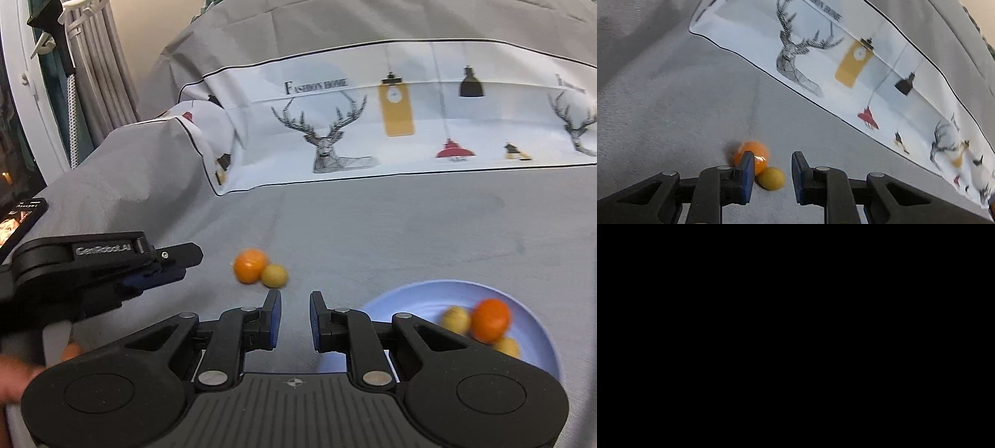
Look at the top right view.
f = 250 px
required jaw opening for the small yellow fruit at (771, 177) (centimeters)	3
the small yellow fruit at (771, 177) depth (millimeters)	259
